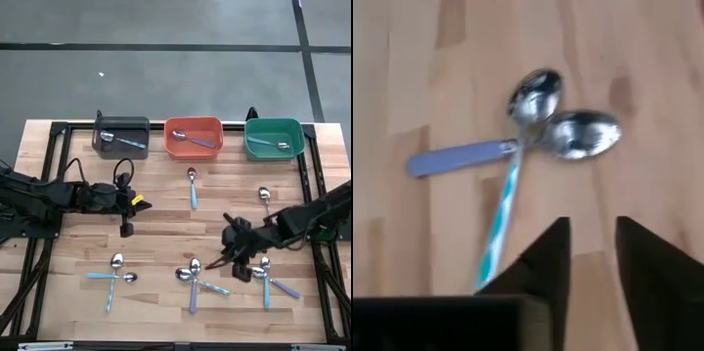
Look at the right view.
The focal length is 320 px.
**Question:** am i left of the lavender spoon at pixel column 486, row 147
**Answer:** no

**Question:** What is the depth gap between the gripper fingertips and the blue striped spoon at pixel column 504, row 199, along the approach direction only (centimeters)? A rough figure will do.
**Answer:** 10 cm

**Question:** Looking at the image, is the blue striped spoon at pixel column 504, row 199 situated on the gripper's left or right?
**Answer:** left

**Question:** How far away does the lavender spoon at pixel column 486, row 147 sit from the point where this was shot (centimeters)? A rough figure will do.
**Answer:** 23 cm

